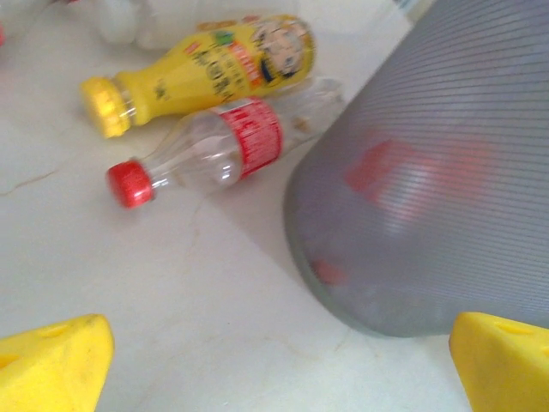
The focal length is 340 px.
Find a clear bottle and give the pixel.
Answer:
[219,146]

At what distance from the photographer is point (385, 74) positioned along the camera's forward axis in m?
0.215

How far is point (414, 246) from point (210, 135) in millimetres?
156

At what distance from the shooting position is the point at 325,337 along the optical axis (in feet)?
0.907

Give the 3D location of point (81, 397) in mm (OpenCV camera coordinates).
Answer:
(-47, 47, 82)

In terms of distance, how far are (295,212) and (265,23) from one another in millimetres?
172

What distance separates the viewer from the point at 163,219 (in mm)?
256

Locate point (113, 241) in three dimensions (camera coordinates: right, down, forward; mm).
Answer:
(-112, 25, 233)

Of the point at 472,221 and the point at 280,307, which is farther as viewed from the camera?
the point at 280,307

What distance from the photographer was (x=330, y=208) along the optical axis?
257mm

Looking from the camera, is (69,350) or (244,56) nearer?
(69,350)

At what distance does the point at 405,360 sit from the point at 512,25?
0.271 meters

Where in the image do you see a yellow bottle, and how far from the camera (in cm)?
[206,60], 26.4 cm

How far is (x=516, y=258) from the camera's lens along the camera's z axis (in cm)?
15.8

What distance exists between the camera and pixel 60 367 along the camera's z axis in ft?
0.244

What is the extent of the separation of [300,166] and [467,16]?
18.8cm

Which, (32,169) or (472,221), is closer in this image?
(472,221)

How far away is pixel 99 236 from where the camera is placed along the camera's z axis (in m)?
0.230

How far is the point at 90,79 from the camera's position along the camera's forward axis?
236 millimetres
